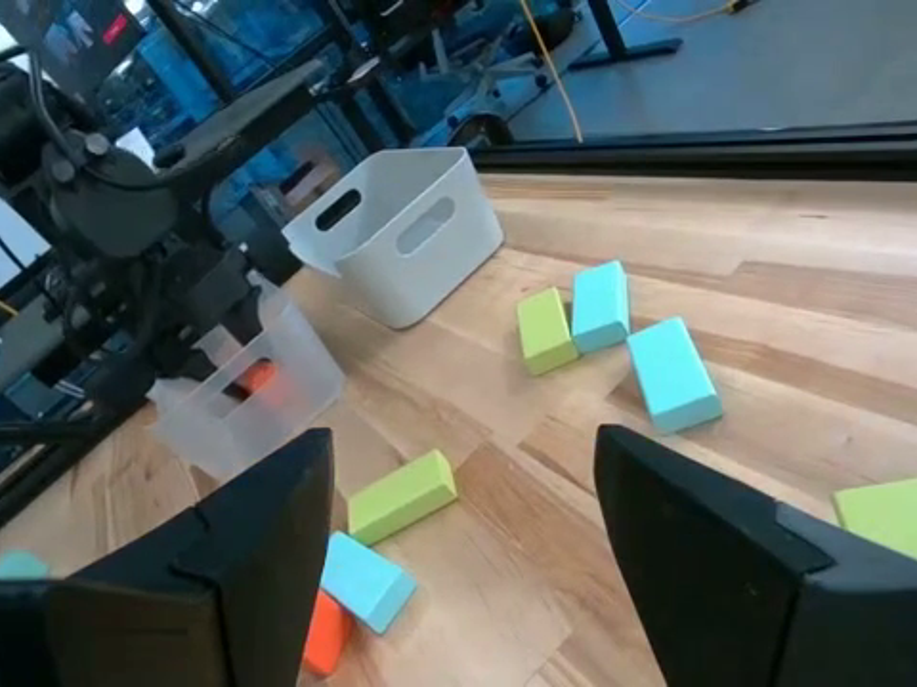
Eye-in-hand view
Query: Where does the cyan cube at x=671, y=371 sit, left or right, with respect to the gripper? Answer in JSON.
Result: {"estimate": "right"}
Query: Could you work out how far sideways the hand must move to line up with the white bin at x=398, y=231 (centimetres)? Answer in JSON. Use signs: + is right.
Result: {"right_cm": -2}
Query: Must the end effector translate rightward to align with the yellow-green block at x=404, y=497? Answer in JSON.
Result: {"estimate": false}
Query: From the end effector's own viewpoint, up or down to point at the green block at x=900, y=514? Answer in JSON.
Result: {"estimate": "down"}
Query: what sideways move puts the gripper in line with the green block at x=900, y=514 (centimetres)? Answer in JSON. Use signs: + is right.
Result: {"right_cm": 13}
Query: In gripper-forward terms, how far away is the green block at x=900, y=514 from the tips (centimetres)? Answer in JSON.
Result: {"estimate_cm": 6}
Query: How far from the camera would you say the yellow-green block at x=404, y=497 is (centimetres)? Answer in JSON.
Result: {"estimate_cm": 33}
